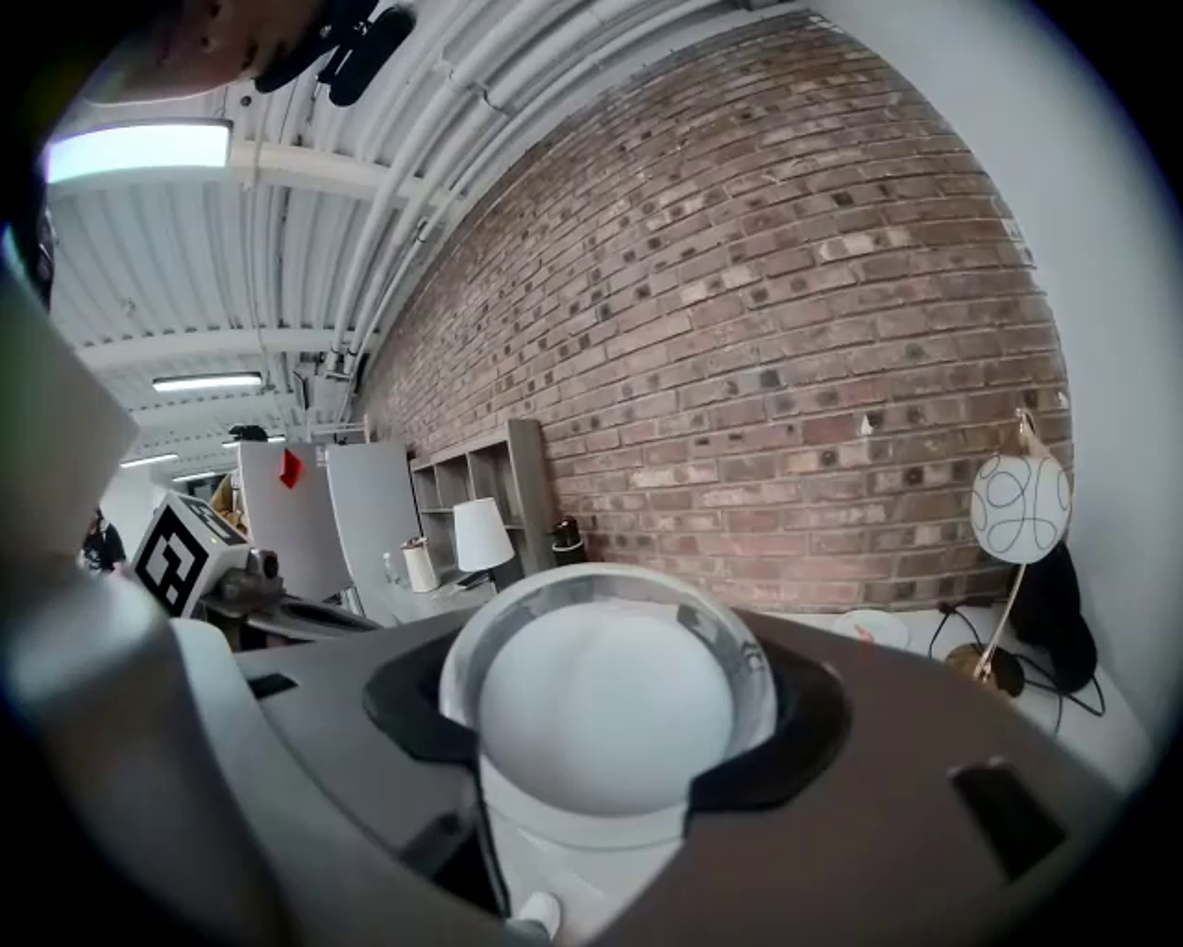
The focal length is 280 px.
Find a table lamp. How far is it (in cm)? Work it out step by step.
Pixel: (483, 541)
Edge pixels: (477, 499), (486, 569)
Span in the image = √((486 - 477)² + (569 - 499)²) = 71 px
Physical span ≈ 18.5 cm
Depth = focal length · physical span / span in the image = 280 · 18.5 / 71 = 73.0 cm
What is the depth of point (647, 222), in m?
0.59
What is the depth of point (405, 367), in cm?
168.6
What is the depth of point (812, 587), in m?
0.50
